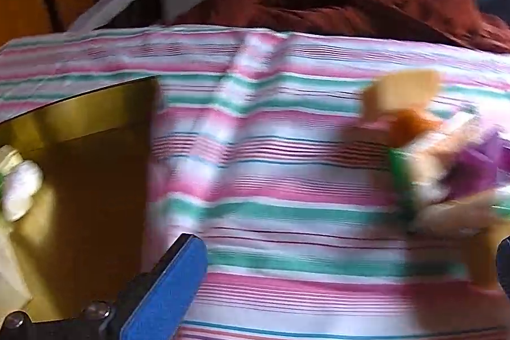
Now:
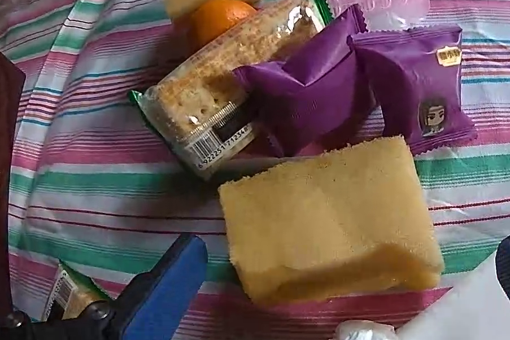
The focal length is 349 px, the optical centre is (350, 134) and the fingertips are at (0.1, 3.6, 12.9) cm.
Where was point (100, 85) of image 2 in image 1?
[291, 146]
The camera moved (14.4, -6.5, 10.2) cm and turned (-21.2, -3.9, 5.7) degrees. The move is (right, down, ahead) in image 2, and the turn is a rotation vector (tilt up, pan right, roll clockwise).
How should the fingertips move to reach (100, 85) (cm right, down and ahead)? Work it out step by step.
In image 1: (291, 146)
Lens distortion: too large to triangulate
Depth ≈ 20.2 cm
Right of the camera ≈ -18.1 cm
Down from the camera ≈ -3.6 cm
Offset = (right, down, depth) − fingertips = (-18.1, -3.6, 20.2) − (0.1, 3.6, 12.9) = (-18.2, -7.2, 7.3) cm
Between the fingers? no
